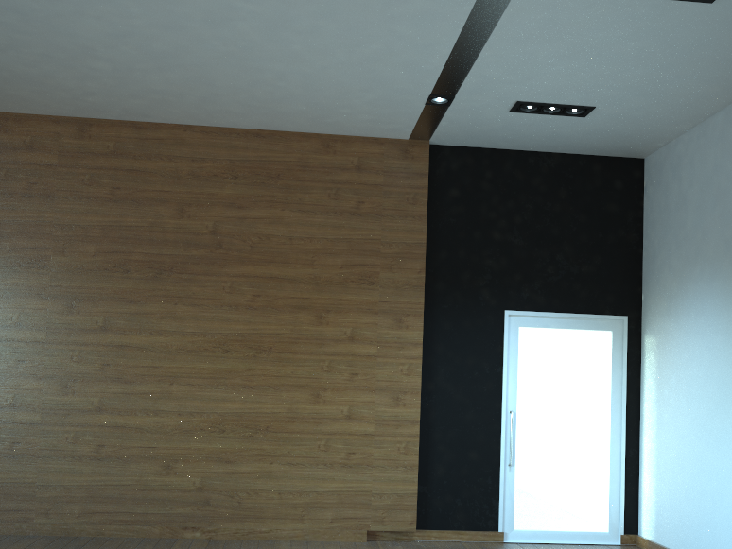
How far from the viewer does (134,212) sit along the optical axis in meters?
7.60

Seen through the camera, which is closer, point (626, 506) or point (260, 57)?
point (260, 57)

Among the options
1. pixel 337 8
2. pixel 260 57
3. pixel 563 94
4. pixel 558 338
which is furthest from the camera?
pixel 558 338

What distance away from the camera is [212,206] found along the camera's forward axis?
7.67 metres

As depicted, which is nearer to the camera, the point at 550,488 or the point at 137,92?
the point at 137,92

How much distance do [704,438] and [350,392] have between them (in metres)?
3.02

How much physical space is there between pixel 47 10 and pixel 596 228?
5129mm

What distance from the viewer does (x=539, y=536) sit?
765 centimetres

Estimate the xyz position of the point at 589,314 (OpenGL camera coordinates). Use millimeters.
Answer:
(2135, -381, -7968)

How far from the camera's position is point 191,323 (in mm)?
7521

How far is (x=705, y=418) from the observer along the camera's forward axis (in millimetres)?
6652

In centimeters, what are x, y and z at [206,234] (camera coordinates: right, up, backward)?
(-144, 36, -763)

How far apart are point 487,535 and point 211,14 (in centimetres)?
504

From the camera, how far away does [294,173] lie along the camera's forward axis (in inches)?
306

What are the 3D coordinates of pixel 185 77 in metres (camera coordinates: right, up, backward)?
(-1.38, 1.51, -6.55)

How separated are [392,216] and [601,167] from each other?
2131mm

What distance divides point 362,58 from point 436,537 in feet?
14.0

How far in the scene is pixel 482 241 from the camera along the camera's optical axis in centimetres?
796

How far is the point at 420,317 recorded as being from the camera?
25.3ft

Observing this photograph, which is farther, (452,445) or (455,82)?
(452,445)

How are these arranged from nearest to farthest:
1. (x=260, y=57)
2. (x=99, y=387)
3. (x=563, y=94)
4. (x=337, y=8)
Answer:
(x=337, y=8) → (x=260, y=57) → (x=563, y=94) → (x=99, y=387)

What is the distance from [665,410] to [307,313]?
10.9ft

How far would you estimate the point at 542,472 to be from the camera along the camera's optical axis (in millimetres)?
7757
